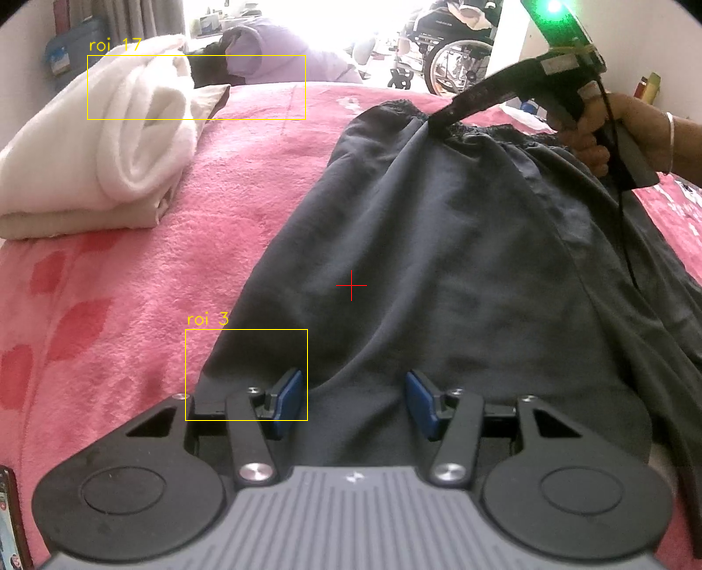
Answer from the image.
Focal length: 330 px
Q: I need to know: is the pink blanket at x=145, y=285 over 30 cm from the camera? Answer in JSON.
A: {"answer": false}
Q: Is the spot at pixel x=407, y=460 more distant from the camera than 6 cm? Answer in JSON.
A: {"answer": true}
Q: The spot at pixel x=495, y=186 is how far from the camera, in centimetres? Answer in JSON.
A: {"answer_cm": 25.7}
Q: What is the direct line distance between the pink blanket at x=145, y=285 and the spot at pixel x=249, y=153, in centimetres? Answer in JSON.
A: {"answer_cm": 16.0}
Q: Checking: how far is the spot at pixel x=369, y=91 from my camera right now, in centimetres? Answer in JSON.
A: {"answer_cm": 37.9}
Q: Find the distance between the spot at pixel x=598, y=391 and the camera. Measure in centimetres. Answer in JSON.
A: {"answer_cm": 15.7}
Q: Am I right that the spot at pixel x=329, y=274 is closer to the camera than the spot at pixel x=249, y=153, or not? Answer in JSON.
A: {"answer": true}
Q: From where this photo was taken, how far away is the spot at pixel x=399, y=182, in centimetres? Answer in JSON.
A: {"answer_cm": 23.6}
